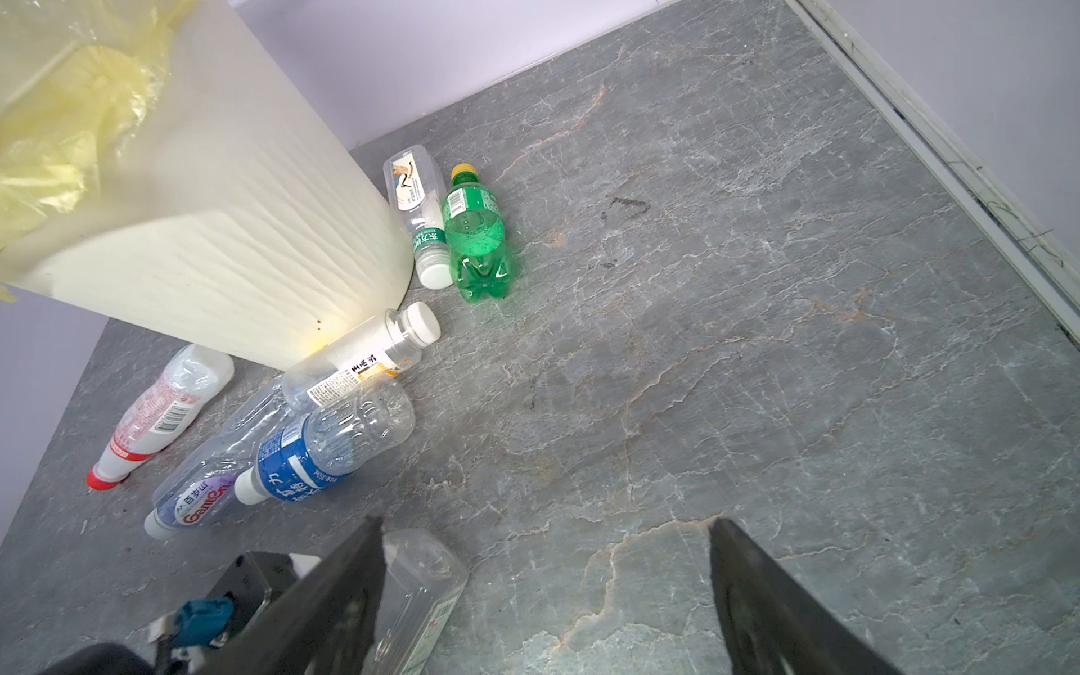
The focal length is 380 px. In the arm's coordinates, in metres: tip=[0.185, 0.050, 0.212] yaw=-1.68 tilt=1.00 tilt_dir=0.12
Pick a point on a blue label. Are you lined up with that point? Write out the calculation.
Blue label: pixel (290, 474)
Spot straight below the gripper: (640, 543)
Offset right in the image ≈ -0.273 m
Offset up in the image ≈ 0.049 m
Image right, in the arm's axes = (cos(yaw), sin(yaw)) = (cos(-1.68), sin(-1.68)) = (-0.109, -0.994)
Image up, in the arm's axes = (-sin(yaw), cos(yaw)) = (0.994, -0.109)
Move = offset right × image right + offset up × image up = -0.273 × (-0.109, -0.994) + 0.049 × (0.994, -0.109) = (0.078, 0.266) m
Goal = tip + move = (0.185, 0.050) + (0.078, 0.266) = (0.263, 0.316) m
Length of the move = √(0.078² + 0.266²) = 0.277 m
Lined up (within 0.02 m)? 0.277 ≥ 0.02, so no
